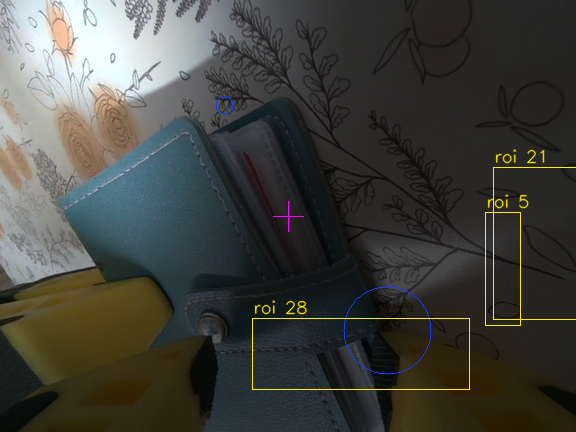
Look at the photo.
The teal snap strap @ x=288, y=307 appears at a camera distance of 9 centimeters.
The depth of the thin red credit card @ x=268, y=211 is 9 centimeters.
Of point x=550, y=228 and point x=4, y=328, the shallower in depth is point x=550, y=228.
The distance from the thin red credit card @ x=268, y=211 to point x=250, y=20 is 4 centimeters.
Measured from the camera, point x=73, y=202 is 11 centimeters away.
